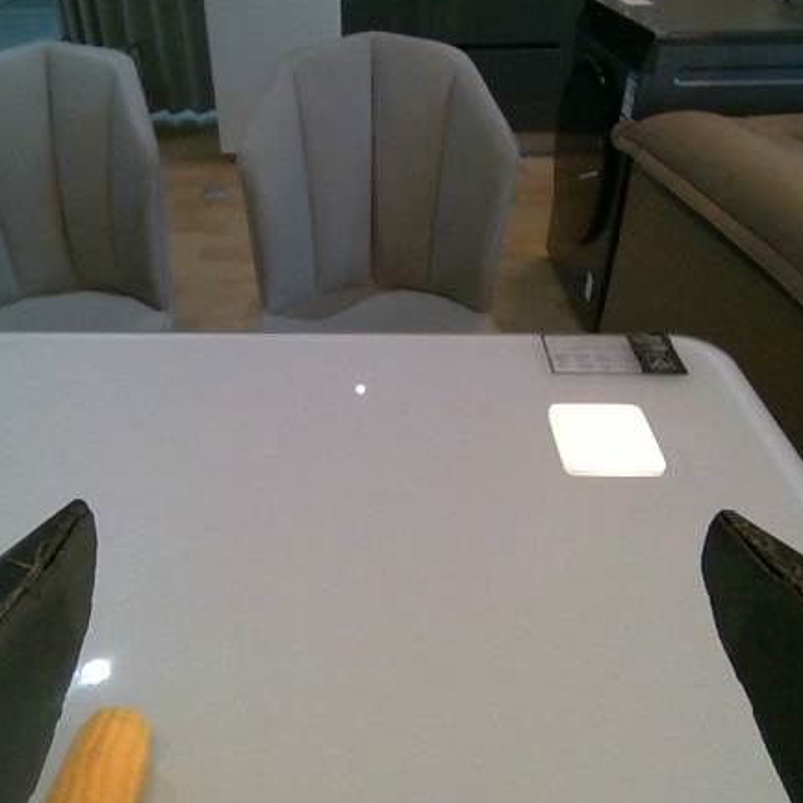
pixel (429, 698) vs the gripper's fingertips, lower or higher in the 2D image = lower
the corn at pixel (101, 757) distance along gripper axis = 151 millimetres
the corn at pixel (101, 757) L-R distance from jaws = left 131 millimetres
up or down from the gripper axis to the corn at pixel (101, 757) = down
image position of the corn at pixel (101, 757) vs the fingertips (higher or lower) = lower
